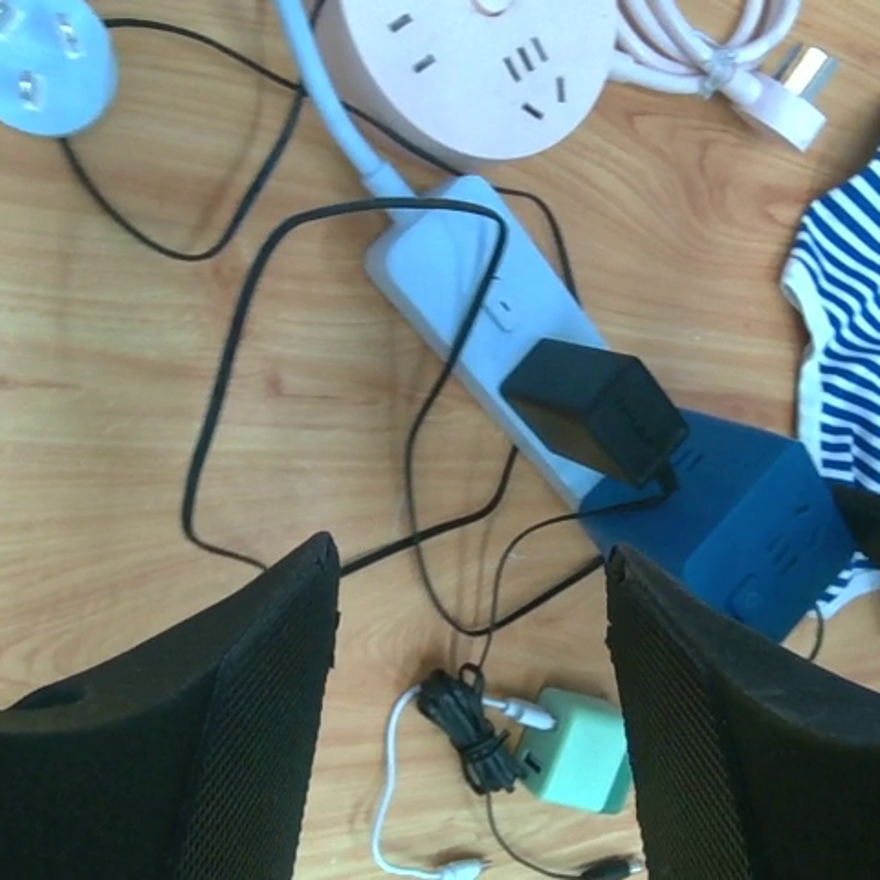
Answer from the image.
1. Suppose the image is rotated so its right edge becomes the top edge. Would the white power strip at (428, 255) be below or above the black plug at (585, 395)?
below
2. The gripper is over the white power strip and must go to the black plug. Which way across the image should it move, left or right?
right
